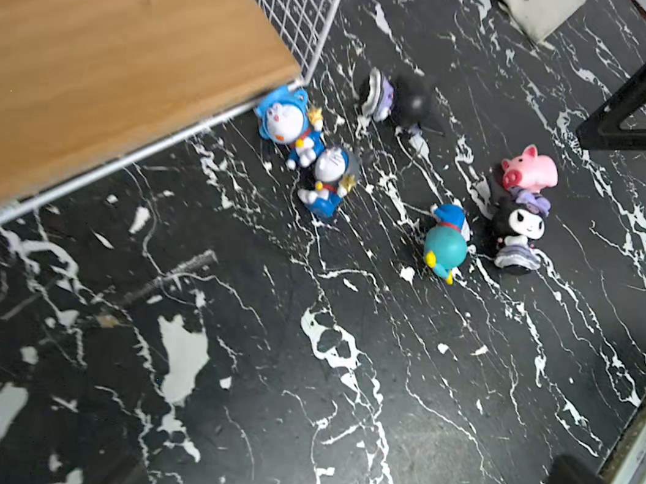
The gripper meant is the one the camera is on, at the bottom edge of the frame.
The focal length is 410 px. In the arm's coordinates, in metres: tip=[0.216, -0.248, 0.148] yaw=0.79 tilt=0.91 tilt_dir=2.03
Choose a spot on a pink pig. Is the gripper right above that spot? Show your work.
Pink pig: at (531, 171)
Where the gripper would land: (247, 445)
Offset right in the image ≈ 0.191 m
Offset up in the image ≈ 0.175 m
Image right, in the arm's axes = (cos(yaw), sin(yaw)) = (cos(0.79), sin(0.79)) = (0.704, 0.710)
Image up, in the arm's axes = (-sin(yaw), cos(yaw)) = (-0.710, 0.704)
Move = offset right × image right + offset up × image up = 0.191 × (0.704, 0.710) + 0.175 × (-0.710, 0.704) = (0.010, 0.259) m
New position = tip + move = (0.216, -0.248) + (0.010, 0.259) = (0.226, 0.011) m
Distance to move = √(0.010² + 0.259²) = 0.259 m
Lined up (within 0.02 m)? 0.259 ≥ 0.02, so no
